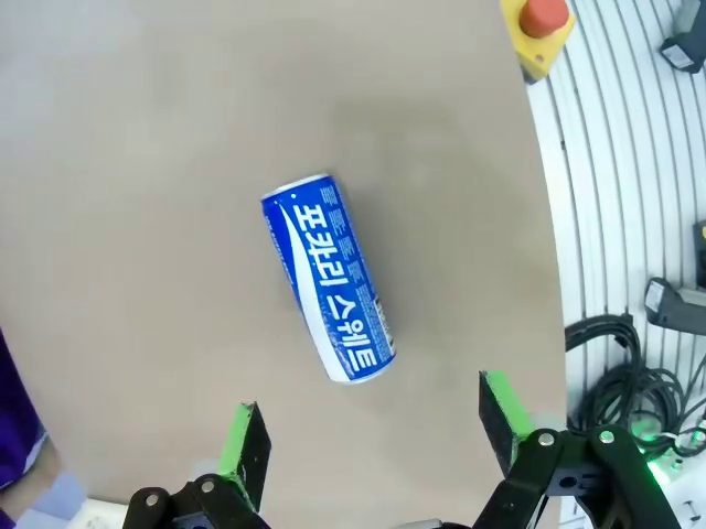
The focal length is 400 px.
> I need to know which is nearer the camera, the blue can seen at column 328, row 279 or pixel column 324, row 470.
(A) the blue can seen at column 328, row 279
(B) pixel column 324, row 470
A
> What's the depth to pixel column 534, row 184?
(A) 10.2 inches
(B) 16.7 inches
A
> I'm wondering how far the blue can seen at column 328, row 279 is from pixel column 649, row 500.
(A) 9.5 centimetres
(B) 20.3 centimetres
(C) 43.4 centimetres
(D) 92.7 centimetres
B
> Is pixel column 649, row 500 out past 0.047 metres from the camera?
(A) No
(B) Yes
B
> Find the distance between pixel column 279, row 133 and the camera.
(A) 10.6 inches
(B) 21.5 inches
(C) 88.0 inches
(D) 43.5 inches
A
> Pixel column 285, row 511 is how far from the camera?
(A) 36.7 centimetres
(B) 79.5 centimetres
A
